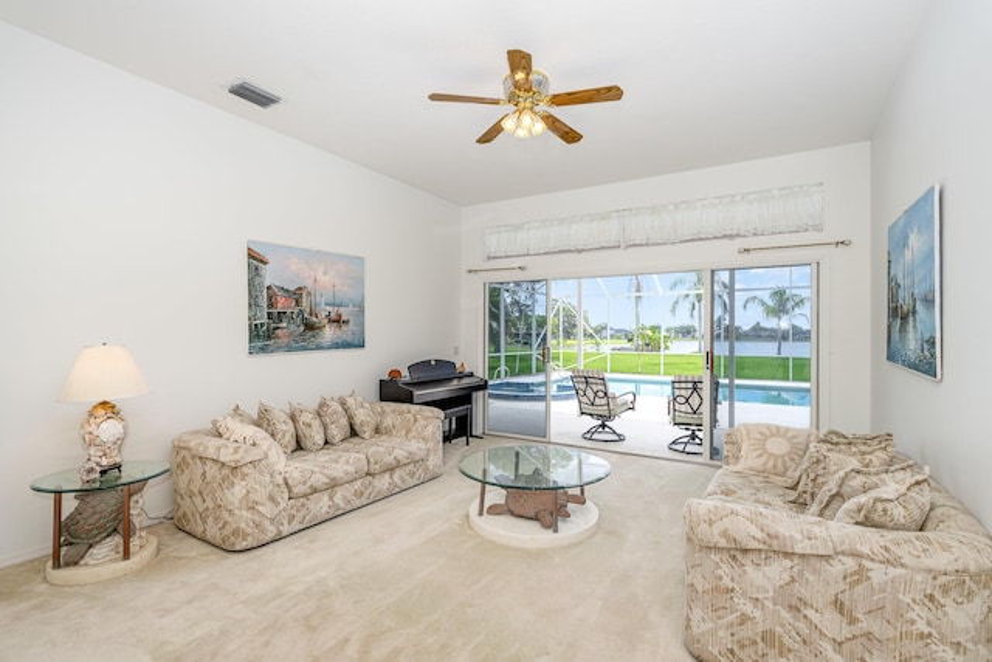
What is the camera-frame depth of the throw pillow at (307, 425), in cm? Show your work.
Opposite edges: (300, 404), (313, 451)
Actual size across the line of sight ≈ 39.2 cm
Size in the image = √((313 − 300)² + (451 − 404)²) = 49 px
Focal length ≈ 460 px
Distance from the camera = focal length × actual size ÷ size in the image = 460 × 39.2 ÷ 49 = 368.0 cm
